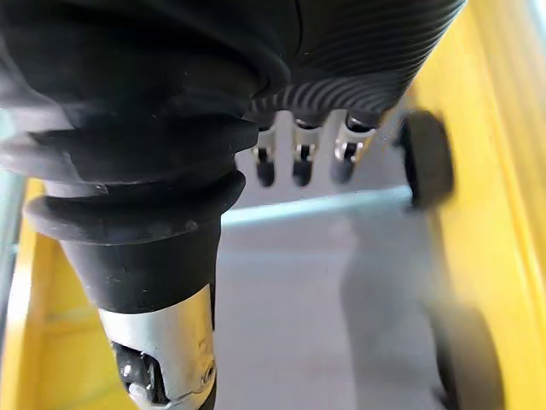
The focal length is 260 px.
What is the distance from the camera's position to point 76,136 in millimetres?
47

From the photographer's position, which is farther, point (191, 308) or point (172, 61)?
point (191, 308)

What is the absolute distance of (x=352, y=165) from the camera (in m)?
0.168

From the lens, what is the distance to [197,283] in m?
0.078

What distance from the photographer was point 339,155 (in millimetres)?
158

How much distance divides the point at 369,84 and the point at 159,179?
67 millimetres

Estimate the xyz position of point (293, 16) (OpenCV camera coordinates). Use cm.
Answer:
(0.6, -4.0, 5.2)

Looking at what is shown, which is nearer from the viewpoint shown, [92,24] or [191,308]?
[92,24]

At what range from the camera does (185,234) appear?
6.7 centimetres

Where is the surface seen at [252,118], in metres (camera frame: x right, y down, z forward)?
(-0.005, -0.038, 0.100)

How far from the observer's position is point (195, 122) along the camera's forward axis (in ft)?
0.176

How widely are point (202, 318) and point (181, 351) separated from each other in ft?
0.039

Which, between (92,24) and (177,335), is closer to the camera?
(92,24)

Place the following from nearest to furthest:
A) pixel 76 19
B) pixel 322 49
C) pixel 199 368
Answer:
pixel 76 19 → pixel 322 49 → pixel 199 368

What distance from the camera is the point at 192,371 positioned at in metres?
0.087

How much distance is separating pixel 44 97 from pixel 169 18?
24 millimetres

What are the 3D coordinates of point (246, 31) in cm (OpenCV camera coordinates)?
(-0.4, -3.4, 4.8)

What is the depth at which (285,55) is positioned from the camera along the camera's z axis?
0.197ft

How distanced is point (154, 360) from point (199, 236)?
1.69 inches

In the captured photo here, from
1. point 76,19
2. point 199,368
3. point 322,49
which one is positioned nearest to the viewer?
point 76,19

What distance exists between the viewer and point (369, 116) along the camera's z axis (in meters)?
0.108

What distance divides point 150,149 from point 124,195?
0.046 ft
